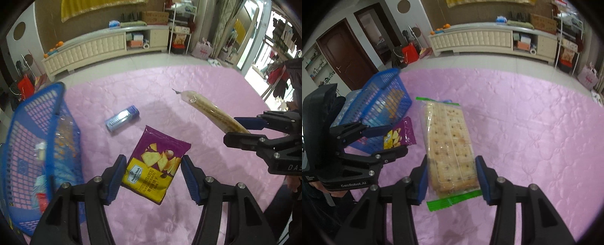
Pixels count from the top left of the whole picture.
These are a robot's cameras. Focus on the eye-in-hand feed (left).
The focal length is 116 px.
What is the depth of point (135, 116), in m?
0.26
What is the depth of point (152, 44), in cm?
127.2
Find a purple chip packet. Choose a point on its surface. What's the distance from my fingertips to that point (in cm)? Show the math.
Where the fingertips would meet: pixel (152, 156), depth ≈ 13.1 cm
Purple chip packet: pixel (157, 164), depth ≈ 10.5 cm
Forward = object depth - fingertip depth = 10.5 - 13.1 = -2.6 cm
Right of the fingertips ≈ 0.4 cm
Down from the fingertips ≈ 0.2 cm
Straight-line distance = sqrt(forward^2 + right^2 + down^2) = sqrt((-2.6)^2 + 0.4^2 + 0.2^2) = 2.6 cm
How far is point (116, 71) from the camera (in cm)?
110.1
